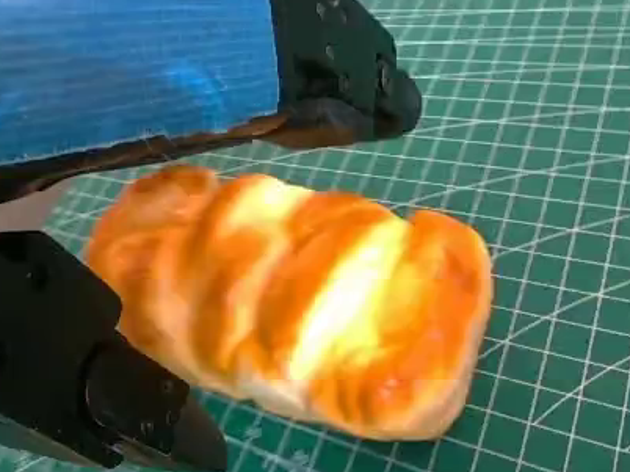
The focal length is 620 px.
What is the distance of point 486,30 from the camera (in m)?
0.23

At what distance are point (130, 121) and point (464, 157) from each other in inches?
6.10

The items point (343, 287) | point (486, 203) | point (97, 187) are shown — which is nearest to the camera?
point (343, 287)

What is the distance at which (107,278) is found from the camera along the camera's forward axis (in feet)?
0.53

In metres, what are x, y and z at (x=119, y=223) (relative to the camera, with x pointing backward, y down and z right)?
(-0.169, -0.004, -0.055)

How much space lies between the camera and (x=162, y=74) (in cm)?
6.7

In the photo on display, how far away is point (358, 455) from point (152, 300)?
66 millimetres

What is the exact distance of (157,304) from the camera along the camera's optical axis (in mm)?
153

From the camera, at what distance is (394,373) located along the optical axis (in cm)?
13.1

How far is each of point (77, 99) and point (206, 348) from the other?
99 millimetres

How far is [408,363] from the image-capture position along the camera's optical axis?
13.2 cm

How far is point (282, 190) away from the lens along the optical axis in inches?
6.50

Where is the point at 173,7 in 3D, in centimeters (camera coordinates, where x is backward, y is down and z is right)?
(-6.7, -2.5, -1.6)

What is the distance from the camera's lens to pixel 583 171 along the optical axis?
18.8 centimetres

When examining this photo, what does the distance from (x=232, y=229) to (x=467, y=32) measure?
0.14 metres

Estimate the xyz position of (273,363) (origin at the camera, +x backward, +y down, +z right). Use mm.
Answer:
(-139, 29, -10)

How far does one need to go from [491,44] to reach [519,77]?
0.070 ft

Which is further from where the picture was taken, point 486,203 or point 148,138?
point 486,203

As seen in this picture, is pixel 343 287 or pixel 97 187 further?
pixel 97 187

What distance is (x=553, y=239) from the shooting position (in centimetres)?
17.8

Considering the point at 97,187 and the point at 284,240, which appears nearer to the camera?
the point at 284,240

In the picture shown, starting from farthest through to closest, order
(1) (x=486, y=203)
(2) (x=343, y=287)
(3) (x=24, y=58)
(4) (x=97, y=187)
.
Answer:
(4) (x=97, y=187) > (1) (x=486, y=203) > (2) (x=343, y=287) > (3) (x=24, y=58)

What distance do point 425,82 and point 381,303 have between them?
11.7cm
